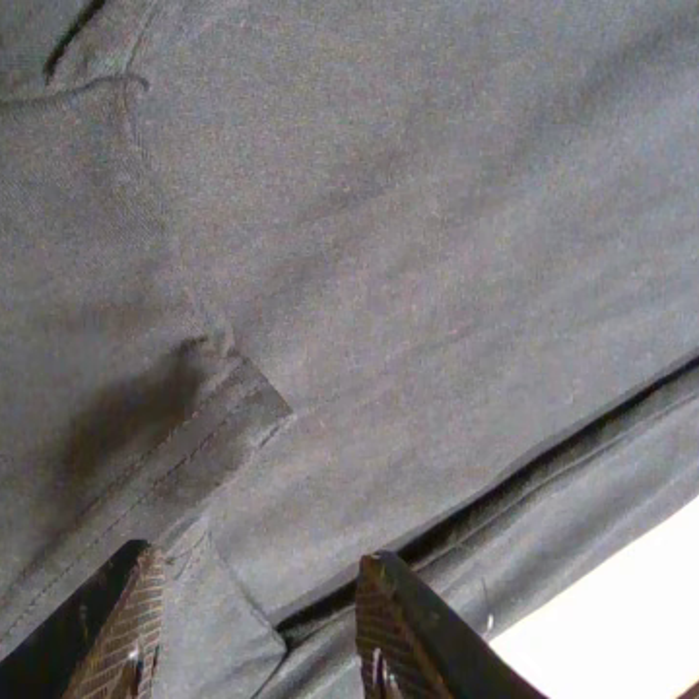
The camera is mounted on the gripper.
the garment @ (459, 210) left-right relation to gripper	Right.
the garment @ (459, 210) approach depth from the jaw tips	10.4 centimeters.
